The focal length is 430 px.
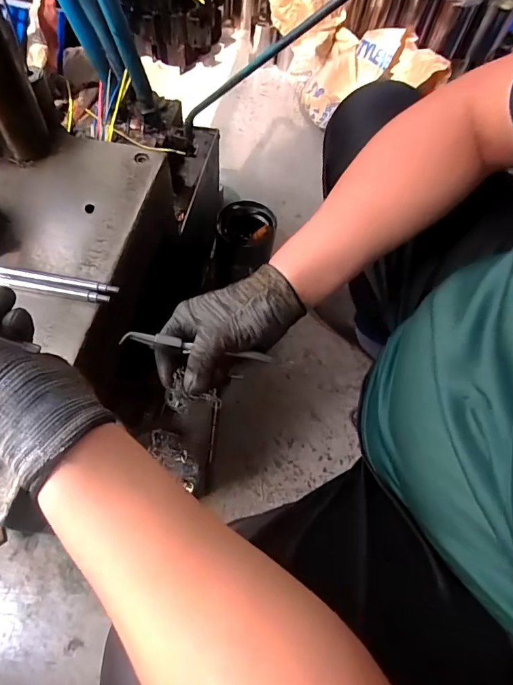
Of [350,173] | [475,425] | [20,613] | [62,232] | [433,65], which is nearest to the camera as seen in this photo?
[475,425]

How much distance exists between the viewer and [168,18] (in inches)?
46.41

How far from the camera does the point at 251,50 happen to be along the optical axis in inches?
55.33

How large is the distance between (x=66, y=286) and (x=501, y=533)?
1.361ft

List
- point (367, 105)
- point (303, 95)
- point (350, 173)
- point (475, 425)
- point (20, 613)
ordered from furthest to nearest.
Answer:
point (303, 95) → point (20, 613) → point (367, 105) → point (350, 173) → point (475, 425)

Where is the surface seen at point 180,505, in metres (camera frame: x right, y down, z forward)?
(-0.048, 0.094, 0.265)

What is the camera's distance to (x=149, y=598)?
0.23 m

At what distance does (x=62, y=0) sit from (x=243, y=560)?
0.69 metres

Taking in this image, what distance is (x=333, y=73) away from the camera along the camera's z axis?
1021 mm

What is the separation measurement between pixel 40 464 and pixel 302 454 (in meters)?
0.65

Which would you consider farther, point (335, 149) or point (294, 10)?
point (294, 10)

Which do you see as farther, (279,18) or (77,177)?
(279,18)

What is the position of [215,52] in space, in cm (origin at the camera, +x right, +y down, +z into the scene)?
(-14.3, -97.9, 136.2)

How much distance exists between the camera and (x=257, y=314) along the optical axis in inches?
15.62

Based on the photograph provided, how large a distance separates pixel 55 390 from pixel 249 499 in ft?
2.00

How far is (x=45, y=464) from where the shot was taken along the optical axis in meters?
0.23

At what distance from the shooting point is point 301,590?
286 mm

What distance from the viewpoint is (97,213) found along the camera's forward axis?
0.49 m

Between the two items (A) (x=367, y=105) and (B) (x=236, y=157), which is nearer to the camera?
(A) (x=367, y=105)

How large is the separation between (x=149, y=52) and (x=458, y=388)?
145.6 cm

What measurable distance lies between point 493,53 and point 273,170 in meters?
0.65

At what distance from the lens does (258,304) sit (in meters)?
0.40

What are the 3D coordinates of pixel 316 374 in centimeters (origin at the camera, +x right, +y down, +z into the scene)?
(10.9, 5.5, 89.7)
